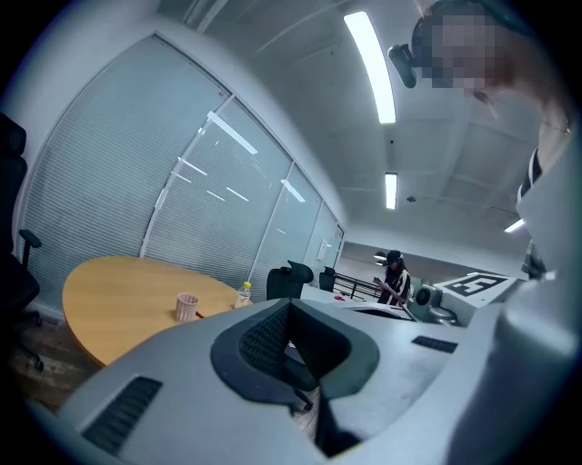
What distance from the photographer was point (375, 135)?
73.44 inches

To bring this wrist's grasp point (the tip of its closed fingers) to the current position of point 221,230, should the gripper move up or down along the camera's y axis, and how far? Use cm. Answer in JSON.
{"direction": "up", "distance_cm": 8.1}

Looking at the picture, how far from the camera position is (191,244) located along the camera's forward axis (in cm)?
103.3

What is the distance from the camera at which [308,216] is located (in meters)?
2.33

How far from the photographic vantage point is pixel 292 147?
1722 millimetres

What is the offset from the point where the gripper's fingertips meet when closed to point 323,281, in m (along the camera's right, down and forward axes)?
(0.665, 0.939, 2.598)

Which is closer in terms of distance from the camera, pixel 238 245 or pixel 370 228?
pixel 238 245

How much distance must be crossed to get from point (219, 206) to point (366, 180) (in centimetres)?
325.2

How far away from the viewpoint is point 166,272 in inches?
28.22

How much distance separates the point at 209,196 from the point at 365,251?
471.5cm

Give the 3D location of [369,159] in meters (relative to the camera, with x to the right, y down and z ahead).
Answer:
(1.619, -1.517, 2.397)

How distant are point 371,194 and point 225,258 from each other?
3711 mm

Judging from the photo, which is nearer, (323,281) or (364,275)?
(323,281)

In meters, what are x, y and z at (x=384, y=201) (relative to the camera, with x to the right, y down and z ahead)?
(2.587, -0.887, 3.331)

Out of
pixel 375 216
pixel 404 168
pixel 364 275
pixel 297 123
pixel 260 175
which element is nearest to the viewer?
pixel 260 175

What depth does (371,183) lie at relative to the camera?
297.8cm

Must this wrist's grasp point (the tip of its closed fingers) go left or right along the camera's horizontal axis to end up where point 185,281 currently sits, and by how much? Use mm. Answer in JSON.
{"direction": "left", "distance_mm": 685}

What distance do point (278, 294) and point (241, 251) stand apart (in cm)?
72.3

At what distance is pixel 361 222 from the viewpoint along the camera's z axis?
12.775 feet

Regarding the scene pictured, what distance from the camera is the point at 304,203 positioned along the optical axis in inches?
85.04

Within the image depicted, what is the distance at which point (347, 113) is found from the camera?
170.4 centimetres

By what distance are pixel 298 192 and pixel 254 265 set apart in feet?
4.01

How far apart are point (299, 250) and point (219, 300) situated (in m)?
1.67

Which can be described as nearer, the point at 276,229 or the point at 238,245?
the point at 238,245

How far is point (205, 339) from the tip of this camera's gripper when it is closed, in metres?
0.08

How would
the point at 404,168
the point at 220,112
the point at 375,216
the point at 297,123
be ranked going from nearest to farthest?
the point at 220,112
the point at 297,123
the point at 404,168
the point at 375,216

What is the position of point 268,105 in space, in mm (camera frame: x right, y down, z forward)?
(-264, -1539, 1296)
